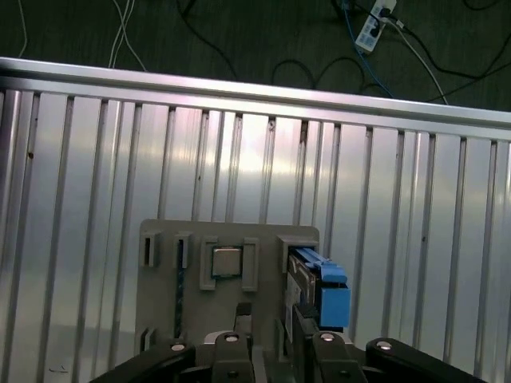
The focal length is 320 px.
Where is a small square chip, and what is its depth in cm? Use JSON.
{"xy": [226, 261], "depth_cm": 35.6}
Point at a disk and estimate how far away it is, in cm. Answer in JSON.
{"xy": [318, 289], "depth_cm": 22.0}
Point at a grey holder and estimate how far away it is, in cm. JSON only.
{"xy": [163, 303], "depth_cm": 36.0}
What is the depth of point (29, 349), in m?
0.361
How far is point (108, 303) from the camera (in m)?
0.366
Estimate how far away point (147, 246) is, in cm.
34.5
